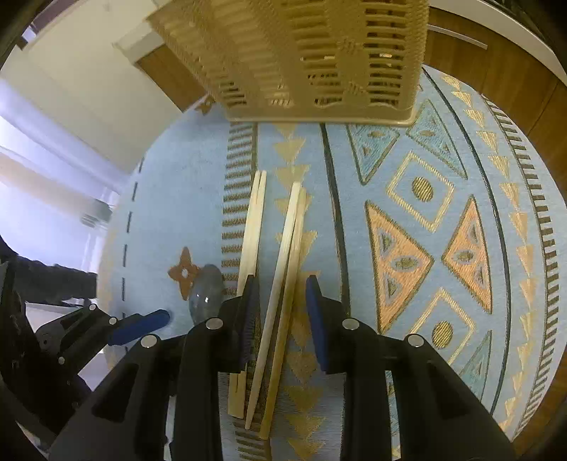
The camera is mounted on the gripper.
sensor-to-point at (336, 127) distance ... 16.7 cm
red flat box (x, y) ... no red flat box in view
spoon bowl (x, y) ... (207, 290)
